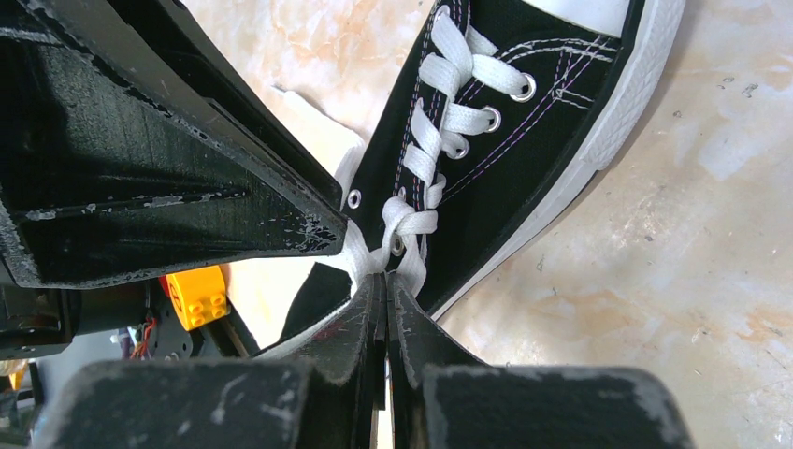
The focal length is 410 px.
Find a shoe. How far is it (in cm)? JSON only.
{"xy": [526, 81], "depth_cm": 13.5}
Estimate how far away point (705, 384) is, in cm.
13.3
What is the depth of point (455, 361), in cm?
7.4
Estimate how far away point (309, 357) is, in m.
0.074
